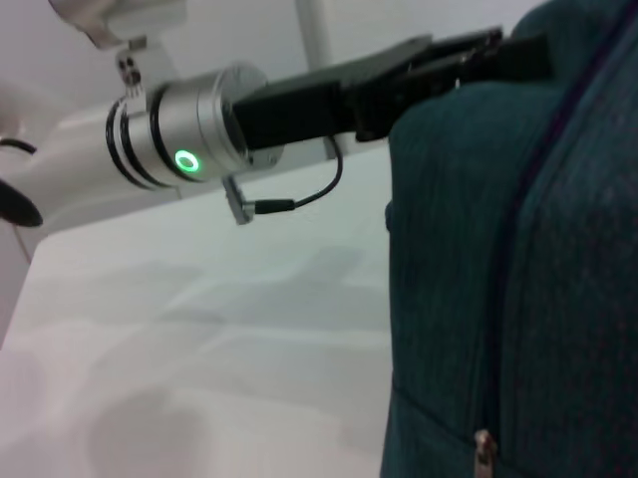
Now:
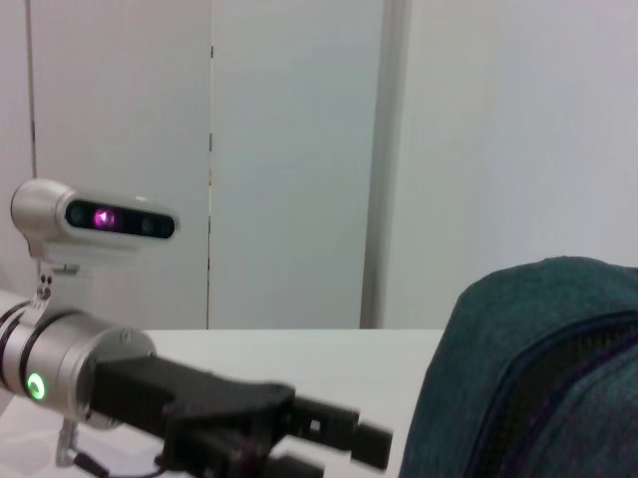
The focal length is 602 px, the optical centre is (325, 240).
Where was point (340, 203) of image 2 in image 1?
[280, 46]
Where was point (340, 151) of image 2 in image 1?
out of view
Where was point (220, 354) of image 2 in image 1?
[202, 208]
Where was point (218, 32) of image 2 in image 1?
out of view
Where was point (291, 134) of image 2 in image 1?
out of view
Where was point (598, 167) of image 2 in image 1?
out of view
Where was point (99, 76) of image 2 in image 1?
out of view
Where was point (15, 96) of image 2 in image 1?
out of view
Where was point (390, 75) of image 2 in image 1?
out of view
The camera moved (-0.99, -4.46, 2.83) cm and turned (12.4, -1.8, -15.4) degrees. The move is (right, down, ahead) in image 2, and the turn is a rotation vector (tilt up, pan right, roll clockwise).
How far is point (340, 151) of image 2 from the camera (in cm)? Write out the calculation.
In image 1: out of view, so can't triangulate
Depth ≈ 104.5 cm
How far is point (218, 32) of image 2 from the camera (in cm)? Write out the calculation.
In image 1: out of view, so can't triangulate
Depth ≈ 98.3 cm
